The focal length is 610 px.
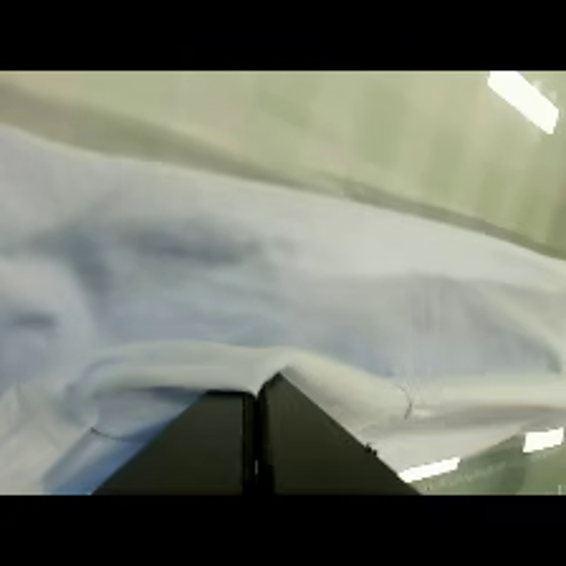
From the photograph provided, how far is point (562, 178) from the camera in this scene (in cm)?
52.2

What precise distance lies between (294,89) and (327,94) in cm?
2.3

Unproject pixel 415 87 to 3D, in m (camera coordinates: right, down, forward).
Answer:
(0.087, -0.118, 0.348)

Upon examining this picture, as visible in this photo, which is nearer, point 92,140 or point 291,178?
point 92,140

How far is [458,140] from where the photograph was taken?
0.39 metres

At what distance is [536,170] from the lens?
0.48m

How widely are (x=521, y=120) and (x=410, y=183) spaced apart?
143 mm

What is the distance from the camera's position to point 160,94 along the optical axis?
23.5 centimetres

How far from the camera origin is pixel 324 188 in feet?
1.03

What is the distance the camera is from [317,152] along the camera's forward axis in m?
0.30

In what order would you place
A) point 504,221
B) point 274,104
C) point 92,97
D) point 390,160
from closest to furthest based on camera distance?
1. point 92,97
2. point 274,104
3. point 390,160
4. point 504,221

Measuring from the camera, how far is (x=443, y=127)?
1.240 feet

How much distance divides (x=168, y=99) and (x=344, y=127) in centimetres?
11.1

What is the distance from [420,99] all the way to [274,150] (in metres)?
0.12

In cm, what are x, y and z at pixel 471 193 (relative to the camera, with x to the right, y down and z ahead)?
(14.4, -6.9, 42.2)

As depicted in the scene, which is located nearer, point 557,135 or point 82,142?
point 82,142

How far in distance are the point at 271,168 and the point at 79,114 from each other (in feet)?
0.32

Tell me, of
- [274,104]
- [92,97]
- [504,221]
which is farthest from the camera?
[504,221]

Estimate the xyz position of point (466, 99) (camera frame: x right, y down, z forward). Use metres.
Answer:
(0.129, -0.124, 0.388)

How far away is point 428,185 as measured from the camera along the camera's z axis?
381 millimetres

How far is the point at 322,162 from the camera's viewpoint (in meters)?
0.31

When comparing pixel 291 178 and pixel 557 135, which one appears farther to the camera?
pixel 557 135

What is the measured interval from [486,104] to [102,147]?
0.943ft
